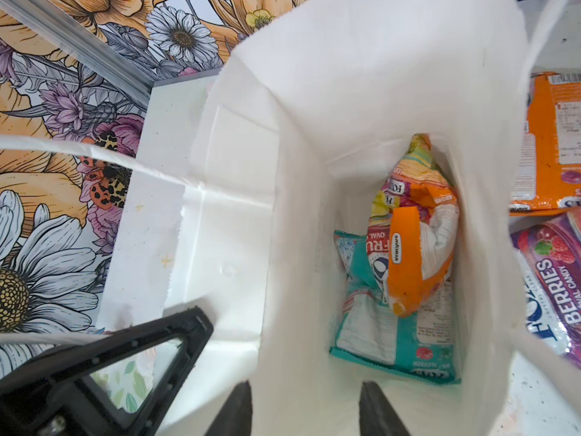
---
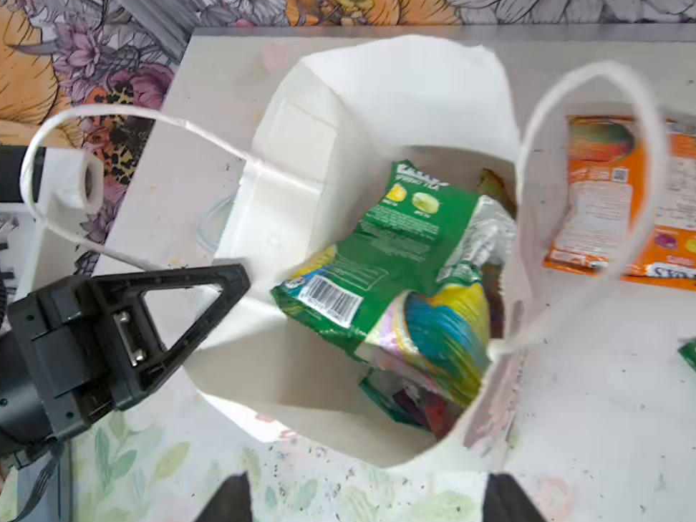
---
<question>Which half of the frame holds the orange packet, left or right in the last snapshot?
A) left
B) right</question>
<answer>B</answer>
